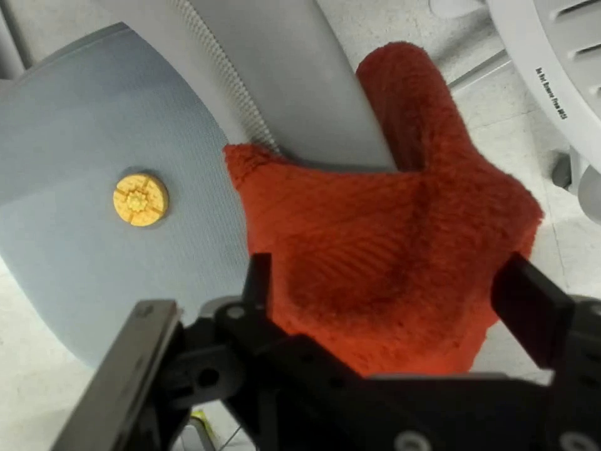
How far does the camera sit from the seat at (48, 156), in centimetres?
64.6 cm
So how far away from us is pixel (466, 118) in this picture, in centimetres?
96.7 cm
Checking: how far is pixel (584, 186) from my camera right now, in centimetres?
58.1 cm
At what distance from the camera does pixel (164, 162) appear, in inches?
24.7 in
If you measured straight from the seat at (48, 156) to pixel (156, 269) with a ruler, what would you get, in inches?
8.5 in
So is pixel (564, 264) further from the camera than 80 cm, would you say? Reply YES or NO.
YES
